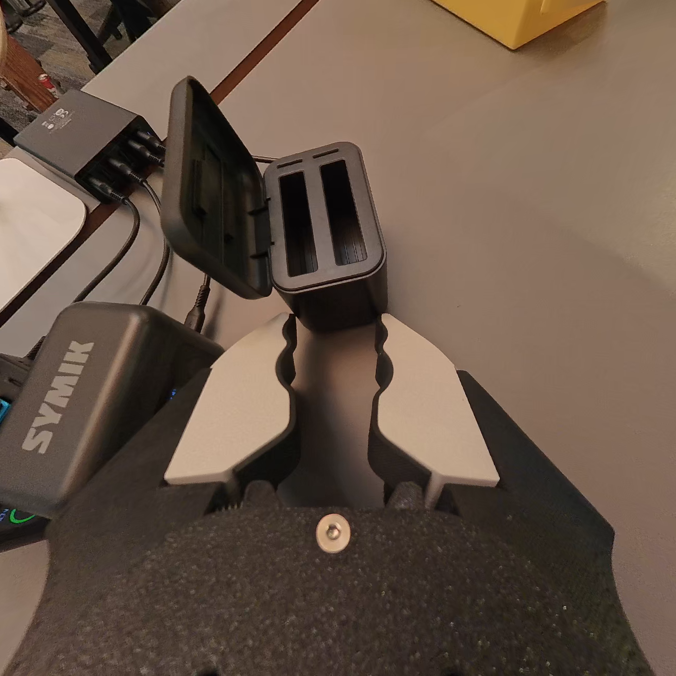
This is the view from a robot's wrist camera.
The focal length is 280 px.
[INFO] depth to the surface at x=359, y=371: 15 centimetres
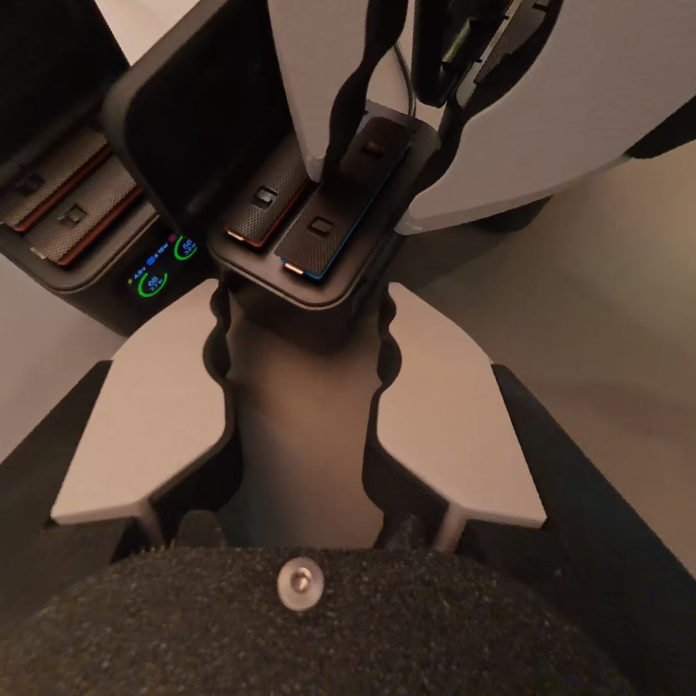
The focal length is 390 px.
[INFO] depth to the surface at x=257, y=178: 11 centimetres
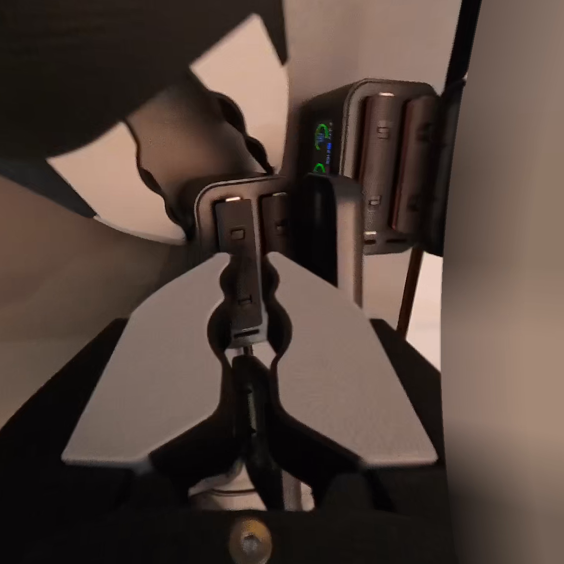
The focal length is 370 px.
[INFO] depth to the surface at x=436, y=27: 21 centimetres
